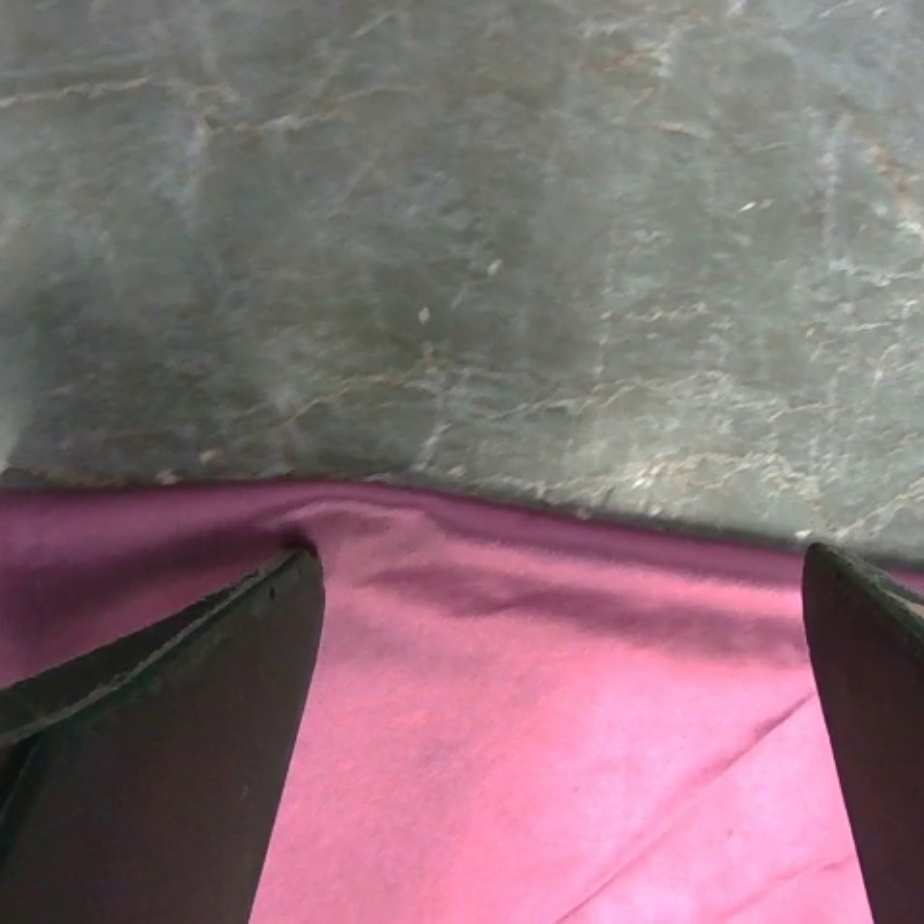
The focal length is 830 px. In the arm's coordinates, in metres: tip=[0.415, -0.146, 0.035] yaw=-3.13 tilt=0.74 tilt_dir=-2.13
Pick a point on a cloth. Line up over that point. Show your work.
Cloth: at (564, 761)
Going straight down, the gripper lands at: (509, 529)
Gap right in the picture ≈ 0.013 m
Gap up in the picture ≈ -0.061 m
Picture right, in the arm's axes = (cos(yaw), sin(yaw)) = (cos(-3.13), sin(-3.13)) = (-1.000, -0.012)
Picture up, in the arm's axes = (-sin(yaw), cos(yaw)) = (0.012, -1.000)
Move = gap right * picture right + gap up * picture up = 0.013 * (-1.000, -0.012) + (-0.061) * (0.012, -1.000) = (-0.014, 0.061) m
New position = tip + move = (0.415, -0.146) + (-0.014, 0.061) = (0.401, -0.085) m
Distance to move = sqrt((-0.014)^2 + 0.061^2) = 0.063 m
Lined up to begin with (within 0.02 m)? 0.063 >= 0.02, so no
